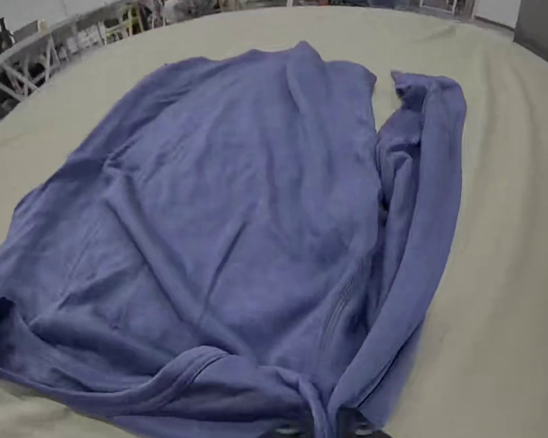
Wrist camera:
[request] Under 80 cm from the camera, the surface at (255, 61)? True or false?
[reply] True
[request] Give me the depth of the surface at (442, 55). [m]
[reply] Approximately 0.466 m
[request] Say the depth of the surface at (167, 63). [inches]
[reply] Approximately 21.9 in
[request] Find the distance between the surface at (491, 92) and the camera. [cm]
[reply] Approximately 34.5 cm
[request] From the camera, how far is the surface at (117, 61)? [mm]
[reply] Approximately 745 mm
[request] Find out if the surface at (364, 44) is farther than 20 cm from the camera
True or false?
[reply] True
